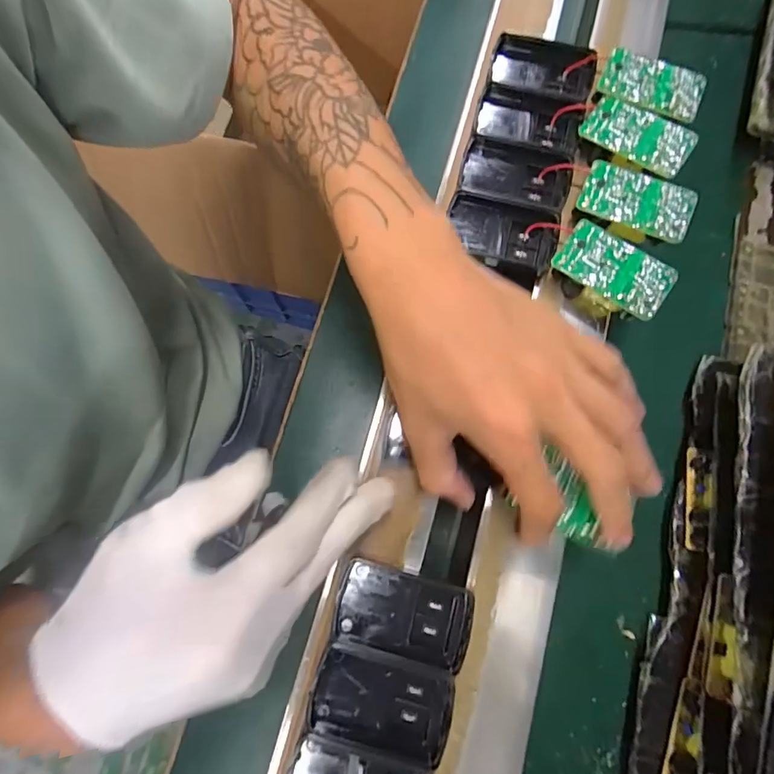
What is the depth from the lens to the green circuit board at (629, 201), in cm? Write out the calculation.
Edge pixels: (583, 182), (691, 222)
Actual size parallel to the image plane ≈ 7.0 cm
Size in the image = √((691 − 583)² + (222 − 182)²) = 115 px
Focal length ≈ 450 px
Depth = focal length × actual size ÷ size in the image = 450 × 7.0 ÷ 115 = 27.4 cm
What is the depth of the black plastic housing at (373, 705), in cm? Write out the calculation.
Edge pixels: (317, 679), (450, 725)
Actual size parallel to the image plane ≈ 7.1 cm
Size in the image = √((450 − 317)² + (725 − 679)²) = 141 px
Depth = focal length × actual size ÷ size in the image = 450 × 7.1 ÷ 141 = 22.7 cm
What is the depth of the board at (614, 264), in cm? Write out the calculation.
Edge pixels: (563, 243), (664, 301)
Actual size parallel to the image plane ≈ 7.0 cm
Size in the image = √((664 − 563)² + (301 − 243)²) = 116 px
Depth = focal length × actual size ÷ size in the image = 450 × 7.0 ÷ 116 = 27.2 cm
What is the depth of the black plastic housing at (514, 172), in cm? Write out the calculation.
Edge pixels: (462, 164), (569, 189)
Actual size parallel to the image plane ≈ 7.3 cm
Size in the image = √((569 − 462)² + (189 − 164)²) = 110 px
Depth = focal length × actual size ÷ size in the image = 450 × 7.3 ÷ 110 = 29.9 cm
